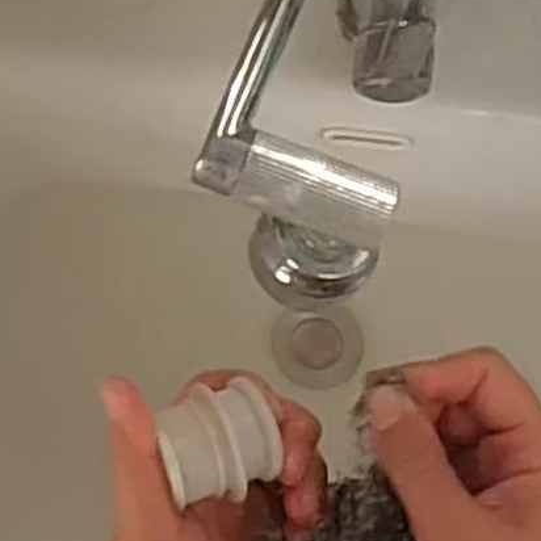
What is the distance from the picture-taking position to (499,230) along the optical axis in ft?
1.993

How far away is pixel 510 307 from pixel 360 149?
0.473 feet

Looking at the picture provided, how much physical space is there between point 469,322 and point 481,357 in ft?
0.928

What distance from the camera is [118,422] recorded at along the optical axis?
331 millimetres

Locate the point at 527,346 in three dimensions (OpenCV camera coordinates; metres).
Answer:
(0.160, 0.046, 0.627)

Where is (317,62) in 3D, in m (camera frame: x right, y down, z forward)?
(0.027, -0.122, 0.556)

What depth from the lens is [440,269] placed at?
0.623 metres

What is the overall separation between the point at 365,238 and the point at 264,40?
0.083 m

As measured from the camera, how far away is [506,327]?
0.626 meters

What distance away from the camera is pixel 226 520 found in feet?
1.207

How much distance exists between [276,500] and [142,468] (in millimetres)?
61

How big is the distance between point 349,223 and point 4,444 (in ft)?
1.153

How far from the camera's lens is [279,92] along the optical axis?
555mm

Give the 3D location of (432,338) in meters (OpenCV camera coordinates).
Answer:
(0.104, 0.043, 0.641)

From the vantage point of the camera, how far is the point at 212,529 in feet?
1.199

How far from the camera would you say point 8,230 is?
23.92 inches

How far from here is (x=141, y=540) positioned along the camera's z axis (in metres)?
0.328

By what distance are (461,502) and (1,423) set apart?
359 mm
